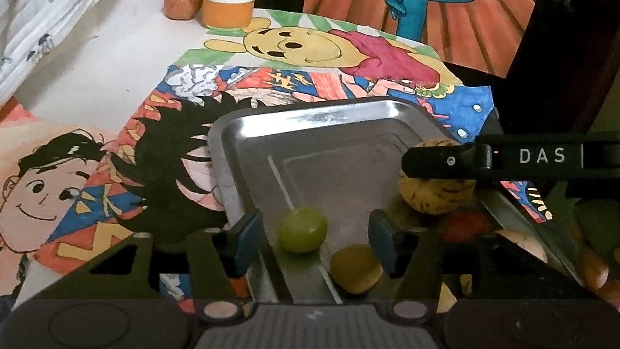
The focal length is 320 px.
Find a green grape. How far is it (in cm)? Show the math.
Location: (303, 226)
Endpoints: (279, 229), (326, 229)
Apparent size = 326 - 279 = 47 px
Physical size ~ 2.6 cm
Depth = focal length * physical size / apparent size = 320 * 2.6 / 47 = 17.7 cm
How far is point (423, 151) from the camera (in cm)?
16.3
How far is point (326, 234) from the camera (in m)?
0.177
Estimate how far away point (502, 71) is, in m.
0.787
